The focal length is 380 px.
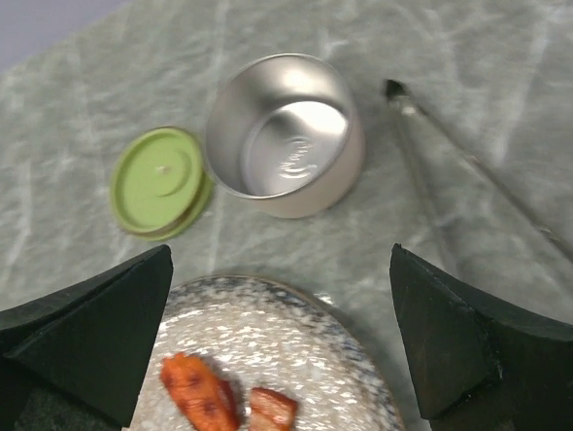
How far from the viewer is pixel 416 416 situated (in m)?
0.248

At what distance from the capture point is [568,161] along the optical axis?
10.04 inches

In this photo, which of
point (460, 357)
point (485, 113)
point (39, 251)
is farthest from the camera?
point (39, 251)

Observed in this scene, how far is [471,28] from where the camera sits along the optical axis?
305mm

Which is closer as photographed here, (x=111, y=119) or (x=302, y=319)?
(x=302, y=319)

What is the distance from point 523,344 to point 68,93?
1.774 ft

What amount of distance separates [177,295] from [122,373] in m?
0.211

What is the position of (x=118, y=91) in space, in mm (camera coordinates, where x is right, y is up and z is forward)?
(-193, 142, 437)

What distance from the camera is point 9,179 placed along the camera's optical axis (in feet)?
1.533

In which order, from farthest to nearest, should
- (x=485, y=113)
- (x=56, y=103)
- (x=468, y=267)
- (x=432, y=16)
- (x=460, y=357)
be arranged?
(x=56, y=103), (x=432, y=16), (x=485, y=113), (x=468, y=267), (x=460, y=357)

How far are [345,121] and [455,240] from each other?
12.5cm

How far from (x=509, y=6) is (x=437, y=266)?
21.8 cm

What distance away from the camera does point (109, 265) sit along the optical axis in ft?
1.230

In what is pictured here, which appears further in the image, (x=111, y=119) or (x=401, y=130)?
(x=111, y=119)

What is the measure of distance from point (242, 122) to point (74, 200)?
22.4cm

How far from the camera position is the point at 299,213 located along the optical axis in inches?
11.50

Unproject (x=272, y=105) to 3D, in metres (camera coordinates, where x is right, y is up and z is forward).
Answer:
(-0.012, 0.095, 0.329)

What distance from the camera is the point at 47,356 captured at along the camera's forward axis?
7.7 centimetres

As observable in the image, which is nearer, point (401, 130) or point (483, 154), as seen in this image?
point (483, 154)

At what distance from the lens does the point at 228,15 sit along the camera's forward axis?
40.7 centimetres

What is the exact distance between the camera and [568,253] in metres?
0.242

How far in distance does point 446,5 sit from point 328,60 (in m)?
0.108

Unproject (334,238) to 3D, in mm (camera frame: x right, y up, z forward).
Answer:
(38, -18, 300)
